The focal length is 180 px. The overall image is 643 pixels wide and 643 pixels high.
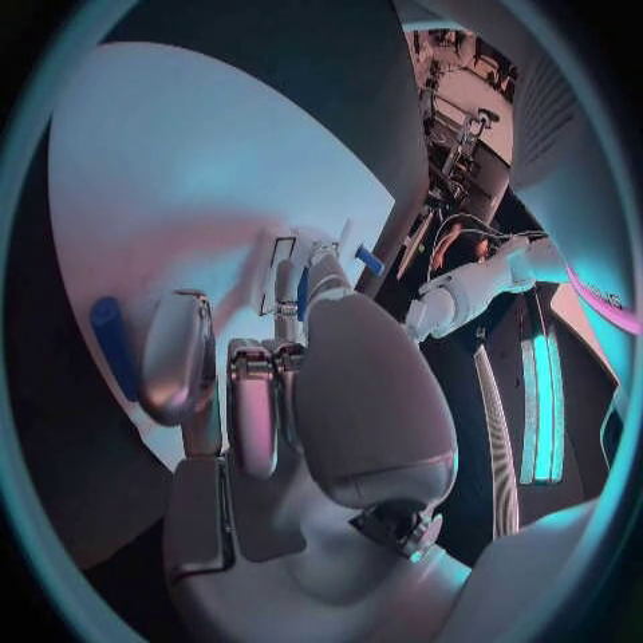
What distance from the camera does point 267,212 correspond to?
10.6 centimetres

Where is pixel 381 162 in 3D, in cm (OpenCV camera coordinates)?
(7.8, -15.3, 17.8)

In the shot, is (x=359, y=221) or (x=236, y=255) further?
(x=359, y=221)

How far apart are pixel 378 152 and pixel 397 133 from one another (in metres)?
0.05

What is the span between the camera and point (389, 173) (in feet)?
0.69

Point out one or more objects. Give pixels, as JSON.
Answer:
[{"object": "cylinder", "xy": [114, 346]}]

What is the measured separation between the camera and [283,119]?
75mm

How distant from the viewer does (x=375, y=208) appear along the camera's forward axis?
0.24 metres

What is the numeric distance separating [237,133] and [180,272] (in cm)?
6.4

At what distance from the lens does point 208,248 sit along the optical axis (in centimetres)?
8.7

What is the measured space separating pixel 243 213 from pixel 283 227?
0.120 feet

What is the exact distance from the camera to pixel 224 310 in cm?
12.0

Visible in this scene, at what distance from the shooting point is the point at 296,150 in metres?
0.09

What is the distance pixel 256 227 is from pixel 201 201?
1.58 inches

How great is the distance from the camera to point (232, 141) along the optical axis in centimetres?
6.4

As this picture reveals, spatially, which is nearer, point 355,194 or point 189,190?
point 189,190

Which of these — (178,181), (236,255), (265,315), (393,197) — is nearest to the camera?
(178,181)

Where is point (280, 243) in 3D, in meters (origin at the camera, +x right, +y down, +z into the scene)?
(-0.024, -0.041, 0.114)
